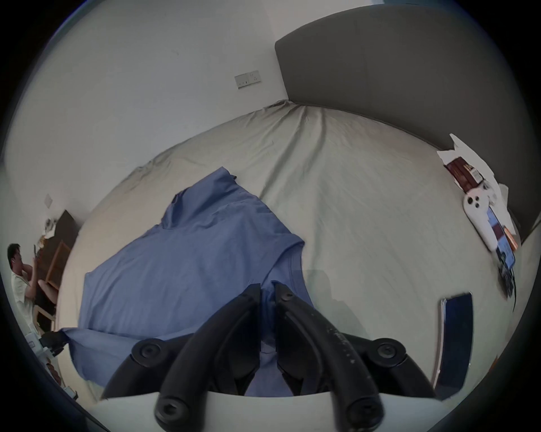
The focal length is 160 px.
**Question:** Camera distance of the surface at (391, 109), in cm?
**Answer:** about 36.8cm

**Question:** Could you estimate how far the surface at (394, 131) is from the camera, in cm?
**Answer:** about 39.1cm

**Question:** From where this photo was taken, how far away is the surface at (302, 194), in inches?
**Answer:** about 11.3in

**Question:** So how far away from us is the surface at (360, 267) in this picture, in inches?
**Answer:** about 7.0in

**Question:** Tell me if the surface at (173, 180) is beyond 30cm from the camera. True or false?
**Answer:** true

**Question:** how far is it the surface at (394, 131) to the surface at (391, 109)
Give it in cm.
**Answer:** about 8.3cm

